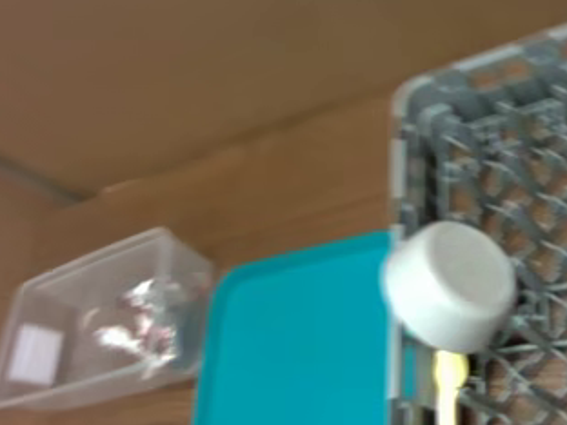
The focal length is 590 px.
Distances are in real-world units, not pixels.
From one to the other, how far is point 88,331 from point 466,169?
25.27 inches

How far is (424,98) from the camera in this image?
1.990ft

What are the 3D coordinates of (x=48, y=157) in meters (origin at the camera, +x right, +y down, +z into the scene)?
(-0.382, -0.090, 1.078)

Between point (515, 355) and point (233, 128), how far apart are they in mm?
564

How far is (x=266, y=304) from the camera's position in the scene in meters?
0.74

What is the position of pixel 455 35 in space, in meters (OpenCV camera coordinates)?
(0.204, -0.211, 0.687)

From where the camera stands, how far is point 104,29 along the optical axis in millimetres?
780

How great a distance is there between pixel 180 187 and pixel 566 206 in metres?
0.63

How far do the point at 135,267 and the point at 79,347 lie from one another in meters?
0.19

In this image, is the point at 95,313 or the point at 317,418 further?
the point at 95,313

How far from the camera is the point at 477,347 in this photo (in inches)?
18.33

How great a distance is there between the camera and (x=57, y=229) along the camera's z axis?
1.18m

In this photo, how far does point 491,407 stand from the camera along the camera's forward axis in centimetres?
47.9

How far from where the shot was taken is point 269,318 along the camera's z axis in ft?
2.39

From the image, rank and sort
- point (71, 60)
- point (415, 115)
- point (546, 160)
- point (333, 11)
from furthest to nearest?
point (71, 60) > point (333, 11) > point (415, 115) > point (546, 160)

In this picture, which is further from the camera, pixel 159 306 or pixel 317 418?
pixel 159 306

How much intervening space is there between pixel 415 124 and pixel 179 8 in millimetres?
309

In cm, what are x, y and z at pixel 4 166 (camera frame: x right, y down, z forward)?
(-47.4, -7.8, 113.7)

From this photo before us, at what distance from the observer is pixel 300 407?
642 mm

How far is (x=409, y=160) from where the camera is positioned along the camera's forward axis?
58.7cm

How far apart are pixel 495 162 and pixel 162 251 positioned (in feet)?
1.35

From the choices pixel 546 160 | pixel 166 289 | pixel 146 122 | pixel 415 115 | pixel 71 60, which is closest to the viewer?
pixel 546 160

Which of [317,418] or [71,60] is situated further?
[71,60]
